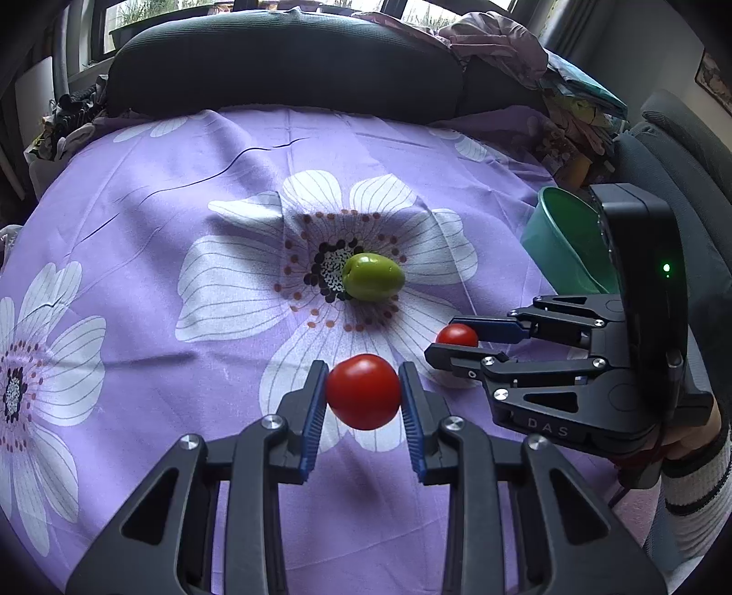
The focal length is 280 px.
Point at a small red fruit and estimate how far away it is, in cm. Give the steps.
Position in the image: (362, 387)
Edge pixels: (331, 409), (397, 376)
Size in the image = √((397 - 331)² + (409 - 376)²) = 74 px
Actual size ≈ 2.9 cm
Depth = focal length · actual size / size in the image = 280 · 2.9 / 74 = 11.0 cm
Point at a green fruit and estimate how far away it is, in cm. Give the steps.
Position in the image: (372, 278)
Edge pixels: (342, 277), (404, 277)
Size in the image = 404 - 342 = 62 px
Actual size ≈ 4.3 cm
Depth = focal length · actual size / size in the image = 280 · 4.3 / 62 = 19.4 cm
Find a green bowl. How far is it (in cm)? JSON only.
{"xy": [562, 240], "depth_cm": 19.5}
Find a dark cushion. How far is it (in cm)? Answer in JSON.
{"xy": [278, 69], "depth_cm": 35.1}
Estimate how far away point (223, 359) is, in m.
0.128
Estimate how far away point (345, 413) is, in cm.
10.2
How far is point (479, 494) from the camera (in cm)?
4.9
